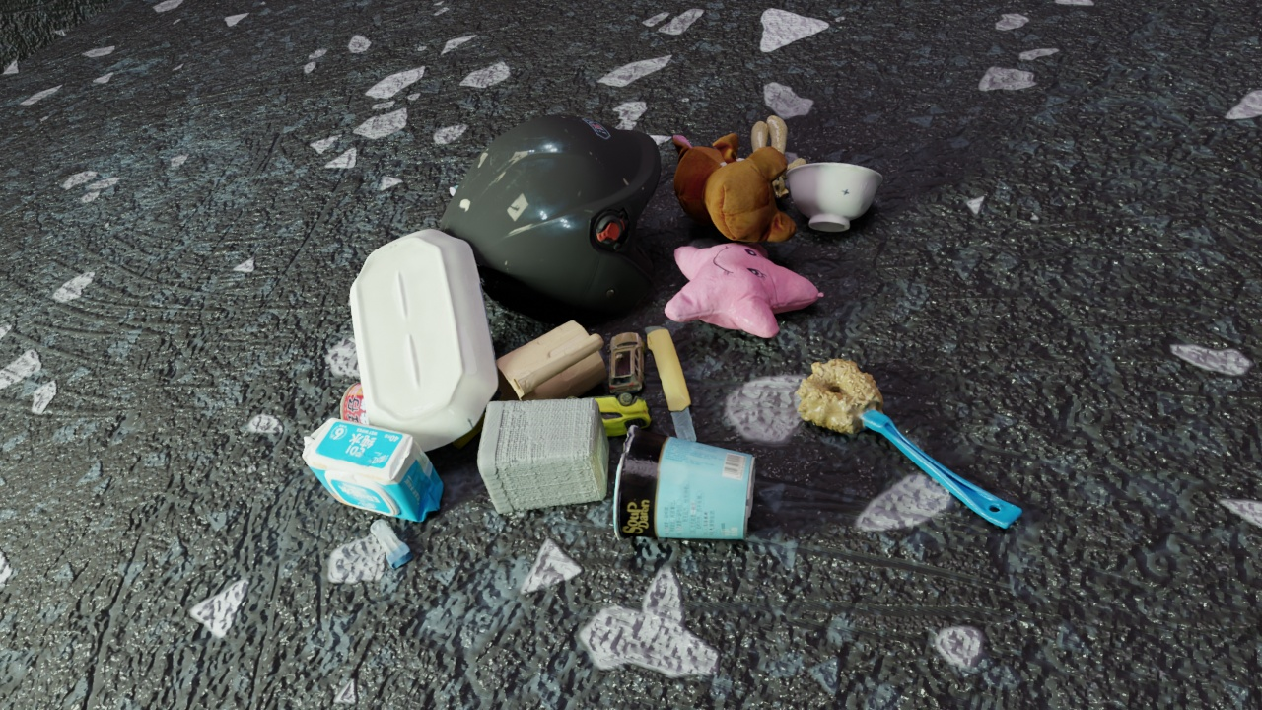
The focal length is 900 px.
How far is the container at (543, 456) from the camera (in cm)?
91.8
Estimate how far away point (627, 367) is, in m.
1.012
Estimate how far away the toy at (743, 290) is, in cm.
105.1
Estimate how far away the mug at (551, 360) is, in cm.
98.7
